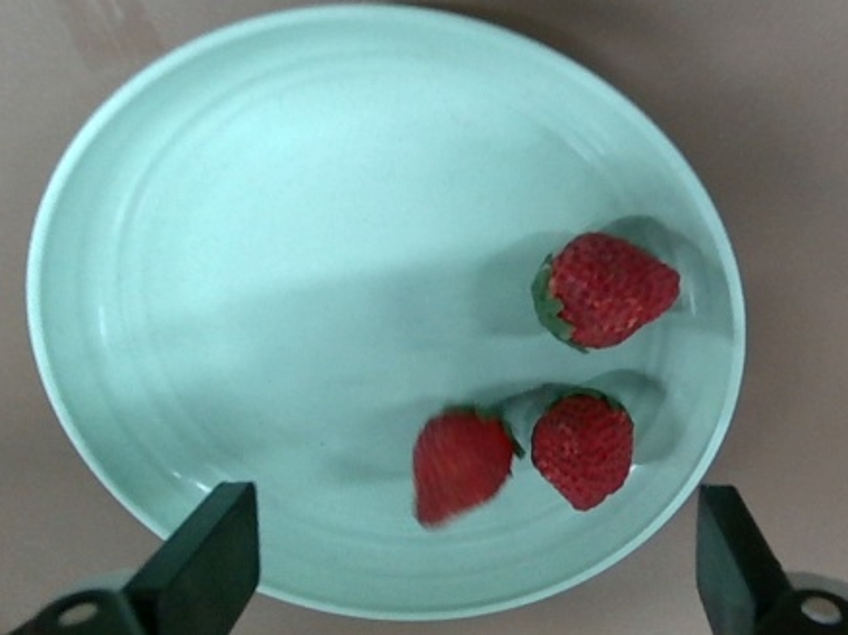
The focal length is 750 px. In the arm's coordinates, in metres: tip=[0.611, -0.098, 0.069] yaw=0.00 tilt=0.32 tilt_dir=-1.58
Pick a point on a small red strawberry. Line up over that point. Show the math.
Small red strawberry: pixel (468, 446)
Going straight down, the gripper lands at: (494, 325)
Offset right in the image: about -0.008 m
Offset up in the image: about -0.033 m
Image right, in the arm's axes = (cos(yaw), sin(yaw)) = (cos(0.00), sin(0.00)) = (1.000, 0.000)
Image up, in the arm's axes = (-sin(yaw), cos(yaw)) = (0.000, 1.000)
Move = offset right * image right + offset up * image up = -0.008 * (1.000, 0.000) + (-0.033) * (0.000, 1.000) = (-0.008, -0.033) m
Target = tip + move = (0.611, -0.098) + (-0.008, -0.033) = (0.603, -0.131) m
Length of the move = sqrt((-0.008)^2 + (-0.033)^2) = 0.034 m
Already lined up (within 0.02 m)? 0.034 >= 0.02, so no
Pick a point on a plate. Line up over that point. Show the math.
Plate: pixel (296, 230)
Going straight down, the gripper lands at: (494, 325)
Offset right in the image: about -0.057 m
Offset up in the image: about 0.033 m
Image right, in the arm's axes = (cos(yaw), sin(yaw)) = (cos(0.00), sin(0.00)) = (1.000, 0.000)
Image up, in the arm's axes = (-sin(yaw), cos(yaw)) = (0.000, 1.000)
Move = offset right * image right + offset up * image up = -0.057 * (1.000, 0.000) + 0.033 * (0.000, 1.000) = (-0.057, 0.033) m
Target = tip + move = (0.611, -0.098) + (-0.057, 0.033) = (0.554, -0.065) m
Length of the move = sqrt((-0.057)^2 + 0.033^2) = 0.066 m
Already lined up (within 0.02 m)? 0.066 >= 0.02, so no
